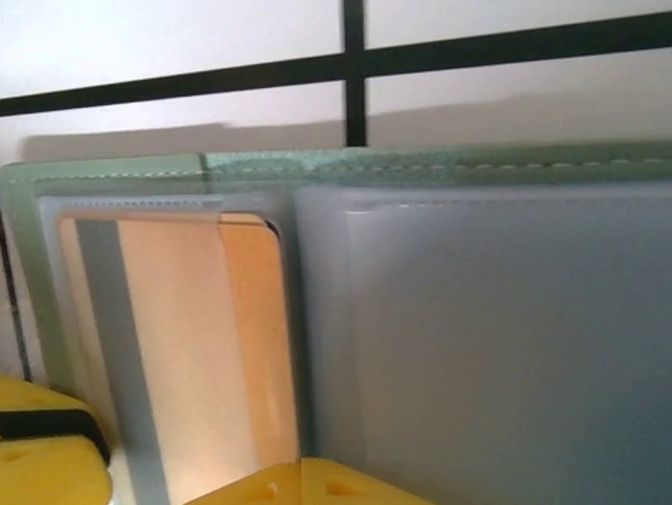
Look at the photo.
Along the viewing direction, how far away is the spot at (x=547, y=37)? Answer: 0.074m
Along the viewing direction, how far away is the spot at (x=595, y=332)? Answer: 0.070m
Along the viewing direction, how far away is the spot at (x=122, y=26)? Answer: 0.104m
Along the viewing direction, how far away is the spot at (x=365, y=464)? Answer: 0.090m
